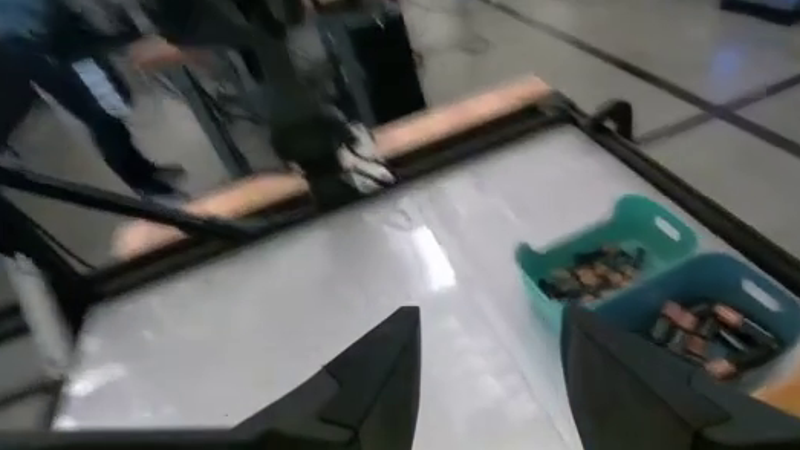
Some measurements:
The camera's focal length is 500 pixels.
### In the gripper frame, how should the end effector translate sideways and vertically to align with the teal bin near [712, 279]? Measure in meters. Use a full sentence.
To line the gripper up with the teal bin near [712, 279] in its own frame, it should move 0.221 m to the right and 0.123 m down.

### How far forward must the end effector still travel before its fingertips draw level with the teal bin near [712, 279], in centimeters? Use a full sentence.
For the fingertips to be even with the teal bin near [712, 279], the arm must advance 30.1 cm.

